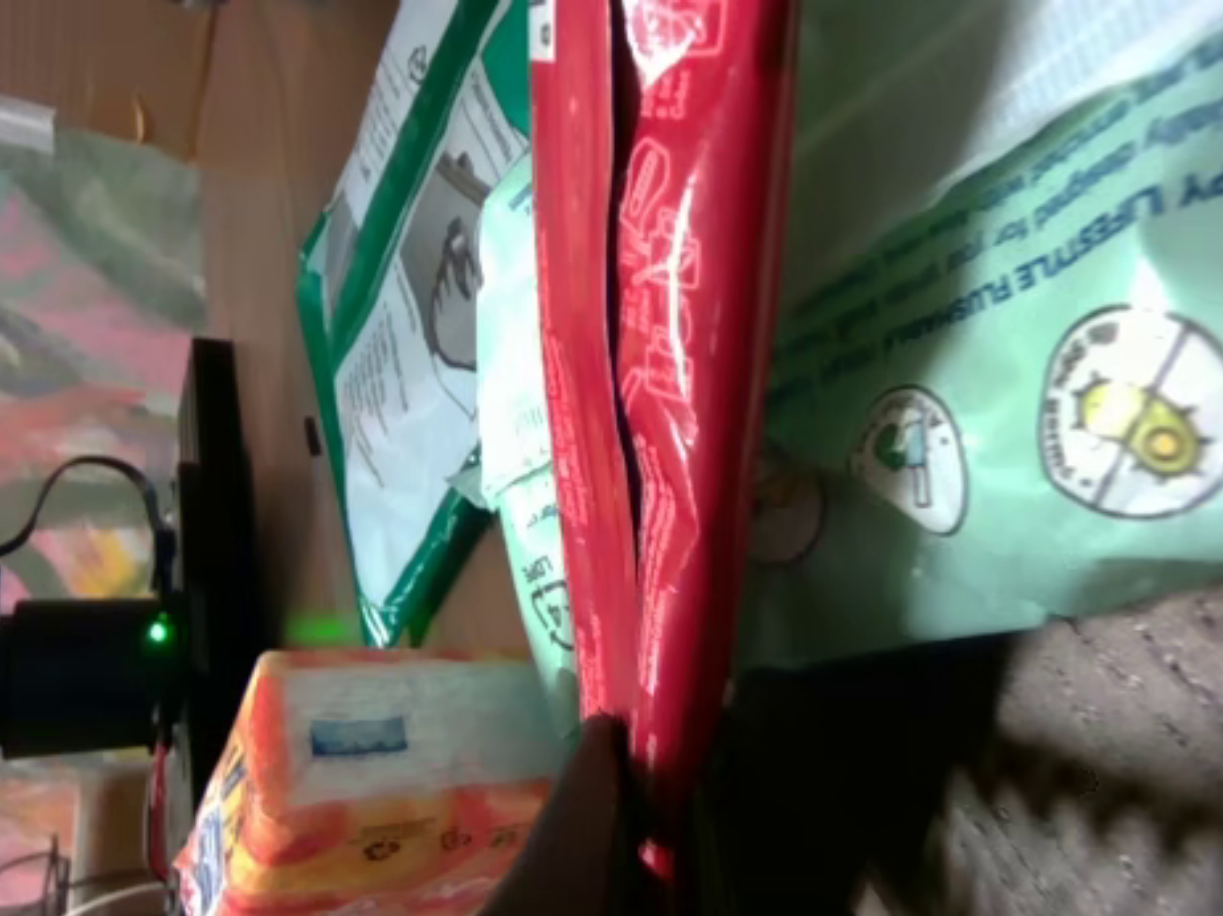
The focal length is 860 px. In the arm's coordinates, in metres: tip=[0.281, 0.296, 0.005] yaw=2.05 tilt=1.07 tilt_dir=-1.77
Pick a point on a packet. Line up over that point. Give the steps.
Packet: pixel (393, 276)
Spot straight below the gripper: (753, 772)
Gap right in the picture ≈ -0.097 m
Gap up in the picture ≈ 0.091 m
Picture right, in the arm's axes = (cos(yaw), sin(yaw)) = (cos(2.05), sin(2.05)) = (-0.461, 0.887)
Picture up, in the arm's axes = (-sin(yaw), cos(yaw)) = (-0.887, -0.461)
Move = gap right × picture right + gap up × picture up = -0.097 × (-0.461, 0.887) + 0.091 × (-0.887, -0.461) = (-0.036, -0.128) m
Goal = tip + move = (0.281, 0.296) + (-0.036, -0.128) = (0.245, 0.168) m
Distance to move = √((-0.036)² + (-0.128)²) = 0.133 m
Lined up already (within 0.02 m)? 0.133 ≥ 0.02, so no
